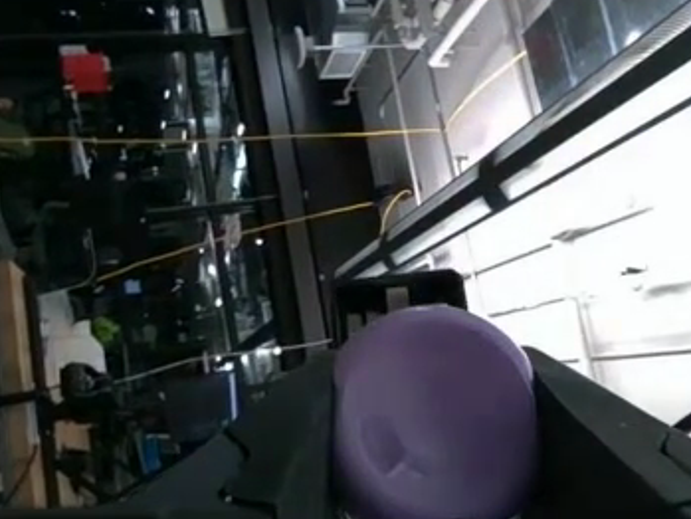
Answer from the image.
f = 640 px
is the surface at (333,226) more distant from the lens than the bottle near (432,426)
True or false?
True
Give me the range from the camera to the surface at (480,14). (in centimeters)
That's 358.0 cm.
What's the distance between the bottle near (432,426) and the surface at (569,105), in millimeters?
1921 mm
